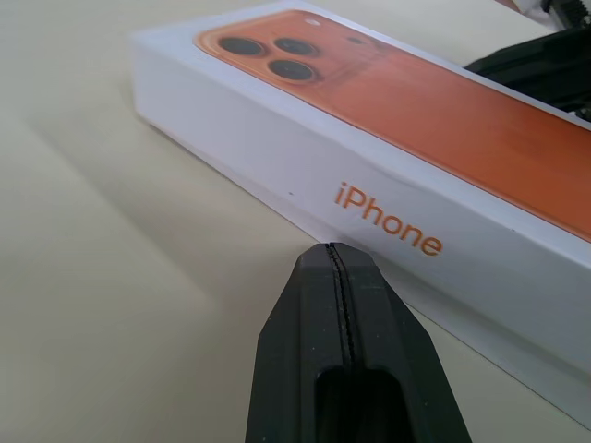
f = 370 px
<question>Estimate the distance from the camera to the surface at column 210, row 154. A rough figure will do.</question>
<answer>110 millimetres.</answer>
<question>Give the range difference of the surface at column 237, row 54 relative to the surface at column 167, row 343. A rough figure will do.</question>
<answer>27 millimetres.</answer>
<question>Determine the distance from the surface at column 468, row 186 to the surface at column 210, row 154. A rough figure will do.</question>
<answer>72 millimetres.</answer>
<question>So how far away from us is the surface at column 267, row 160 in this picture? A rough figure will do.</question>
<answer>97 millimetres.</answer>
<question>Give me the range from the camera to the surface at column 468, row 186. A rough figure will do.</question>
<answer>80 millimetres.</answer>
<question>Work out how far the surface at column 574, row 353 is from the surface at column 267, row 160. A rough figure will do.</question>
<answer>84 millimetres.</answer>
